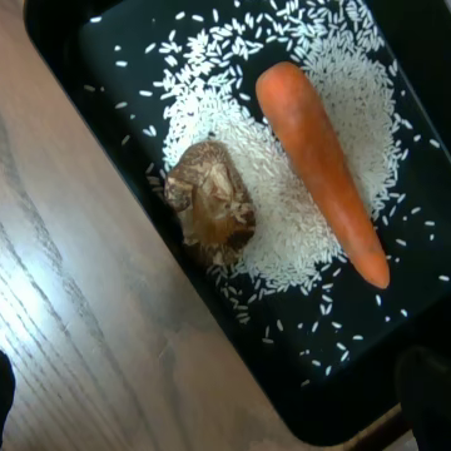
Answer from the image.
> Looking at the picture, what's the actual width of the smooth tapered orange carrot? No need to be exact. Say it as you would aloud.
Two centimetres
> How much length does the smooth tapered orange carrot have? No need to be exact. Say it as you would aloud.
Fourteen centimetres
> Camera-to-smooth tapered orange carrot range? No need to be exact. Say it as you would aloud.
Twenty-one centimetres
